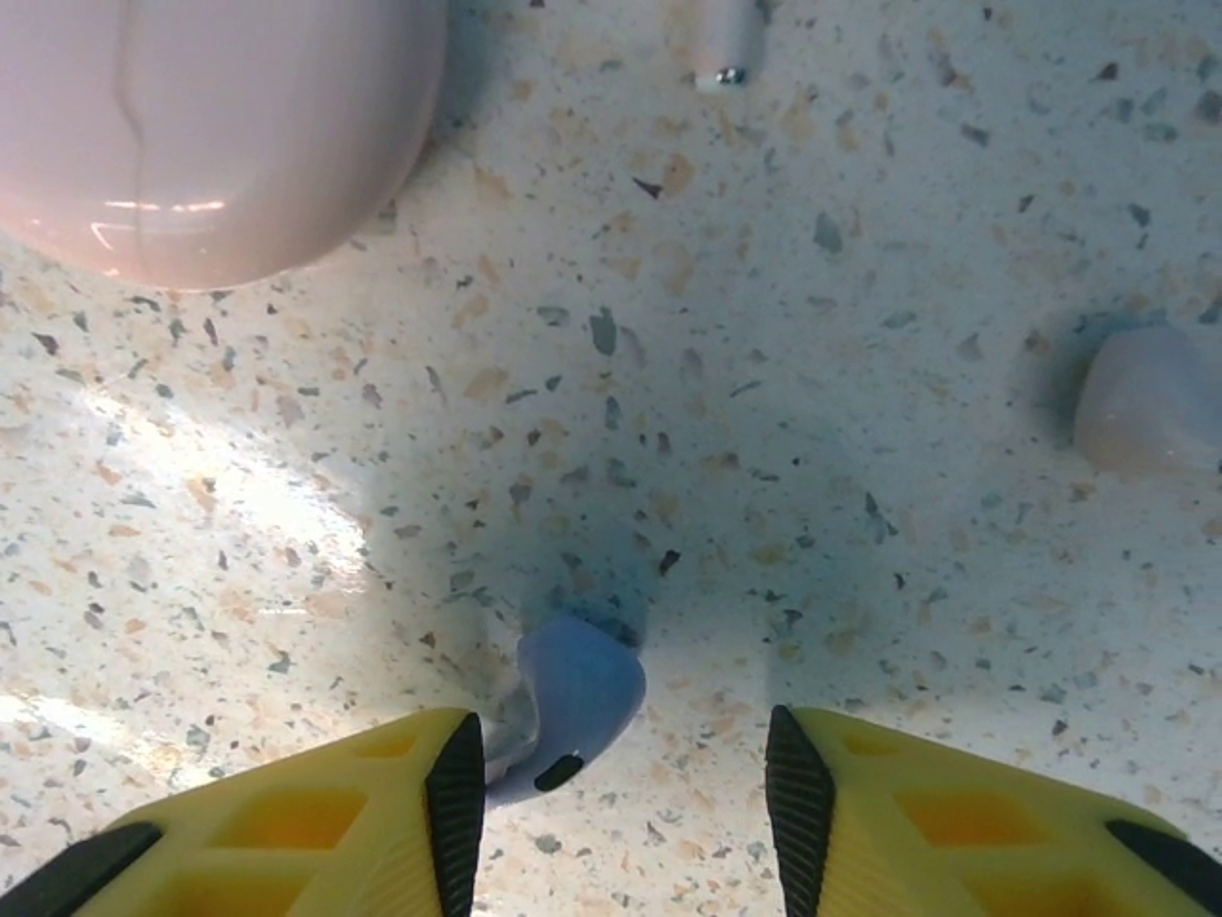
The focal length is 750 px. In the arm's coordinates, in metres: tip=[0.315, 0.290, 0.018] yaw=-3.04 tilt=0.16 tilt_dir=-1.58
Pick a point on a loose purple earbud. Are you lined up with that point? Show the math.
Loose purple earbud: at (573, 698)
Spot straight below the gripper: (624, 744)
Gap right in the image ~ -0.006 m
Gap up in the image ~ 0.007 m
Image right, in the arm's axes = (cos(yaw), sin(yaw)) = (cos(-3.04), sin(-3.04)) = (-0.995, -0.101)
Image up, in the arm's axes = (-sin(yaw), cos(yaw)) = (0.101, -0.995)
Move = gap right * image right + gap up * image up = -0.006 * (-0.995, -0.101) + 0.007 * (0.101, -0.995) = (0.007, -0.006) m
Target = tip + move = (0.315, 0.290) + (0.007, -0.006) = (0.322, 0.284) m
Distance to move = sqrt(0.007**2 + (-0.006)**2) = 0.009 m
Lined up (within 0.02 m)? 0.009 < 0.02, so yes
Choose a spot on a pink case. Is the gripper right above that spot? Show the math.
Pink case: at (210, 134)
Spot straight below the gripper: (624, 744)
Gap right in the image ~ -0.033 m
Gap up in the image ~ 0.068 m
Image right, in the arm's axes = (cos(yaw), sin(yaw)) = (cos(-3.04), sin(-3.04)) = (-0.995, -0.101)
Image up, in the arm's axes = (-sin(yaw), cos(yaw)) = (0.101, -0.995)
Move = gap right * image right + gap up * image up = -0.033 * (-0.995, -0.101) + 0.068 * (0.101, -0.995) = (0.040, -0.064) m
Target = tip + move = (0.315, 0.290) + (0.040, -0.064) = (0.355, 0.226) m
Distance to move = sqrt(0.040**2 + (-0.064)**2) = 0.075 m
Lined up (within 0.02 m)? 0.075 >= 0.02, so no
